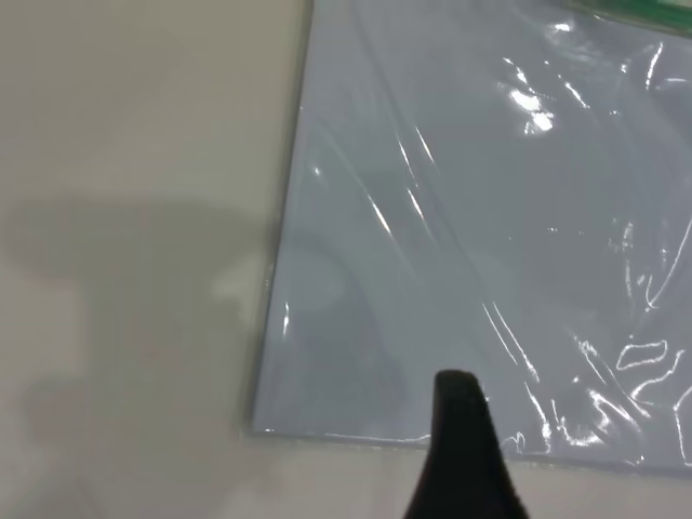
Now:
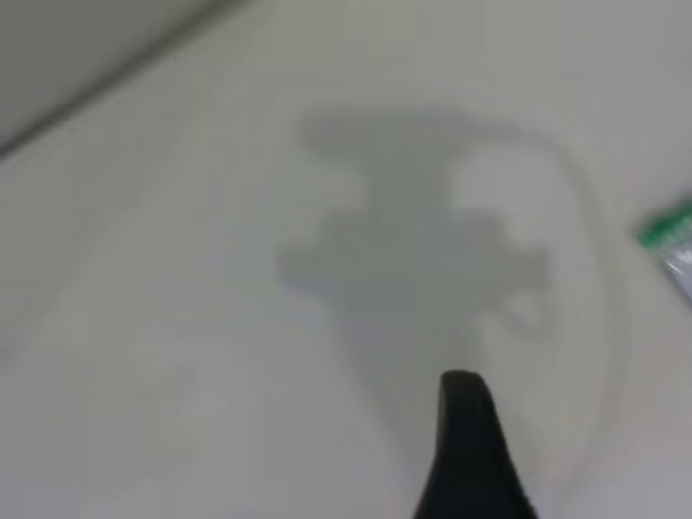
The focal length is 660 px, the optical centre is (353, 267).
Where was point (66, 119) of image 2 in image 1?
out of view
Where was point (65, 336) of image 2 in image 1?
out of view
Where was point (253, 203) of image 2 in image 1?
out of view
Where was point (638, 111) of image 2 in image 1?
[239, 75]
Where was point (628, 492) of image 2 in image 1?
out of view
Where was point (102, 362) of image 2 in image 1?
out of view
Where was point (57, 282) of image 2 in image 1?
out of view
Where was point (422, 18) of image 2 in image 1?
out of view
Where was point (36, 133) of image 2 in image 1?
out of view
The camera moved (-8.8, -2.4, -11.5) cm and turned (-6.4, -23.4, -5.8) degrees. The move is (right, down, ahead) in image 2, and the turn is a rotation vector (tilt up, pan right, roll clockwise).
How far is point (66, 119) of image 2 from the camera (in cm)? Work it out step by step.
Match in image 1: out of view, so can't triangulate
Depth by eye ≈ 44.2 cm
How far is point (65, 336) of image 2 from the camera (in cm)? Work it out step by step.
Match in image 1: out of view, so can't triangulate
Depth by eye ≈ 45.7 cm
